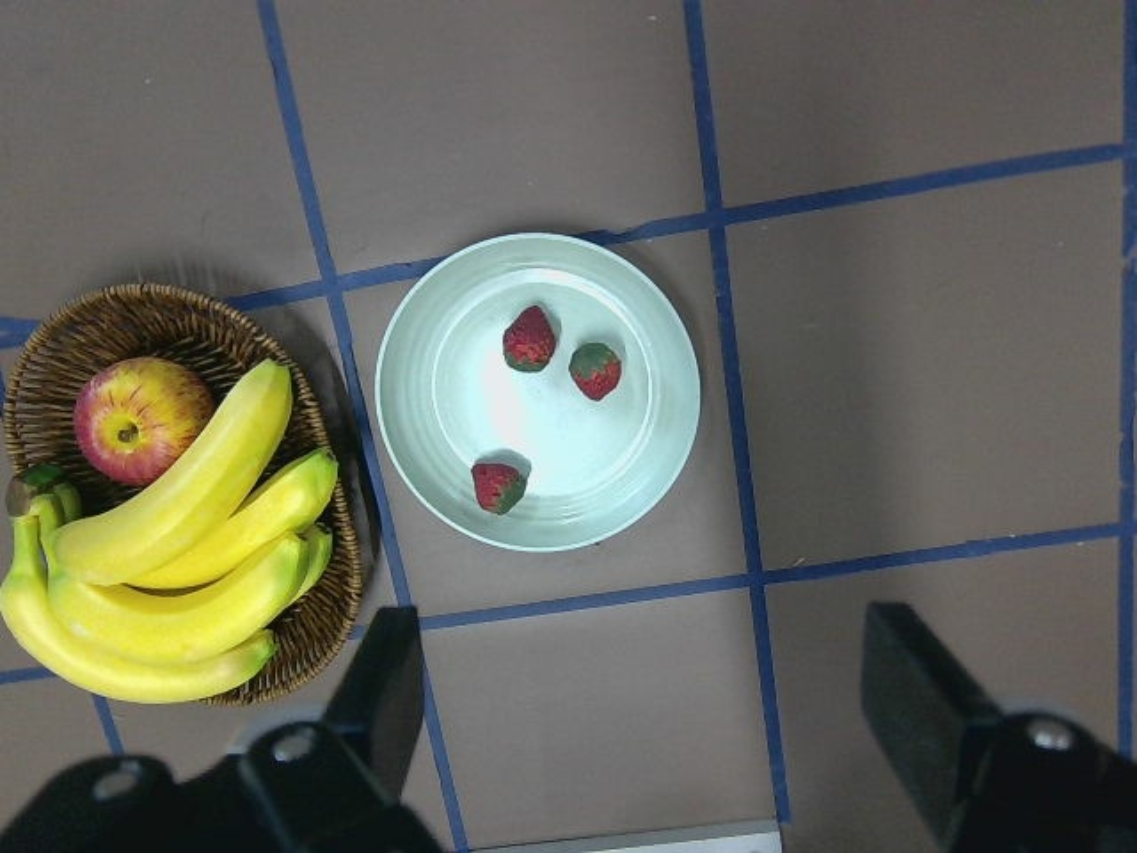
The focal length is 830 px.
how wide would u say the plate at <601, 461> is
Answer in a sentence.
The true width of the plate at <601, 461> is 7.8 inches.
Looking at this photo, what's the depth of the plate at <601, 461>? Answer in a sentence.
Looking through the camera, the plate at <601, 461> is about 21.0 inches away.
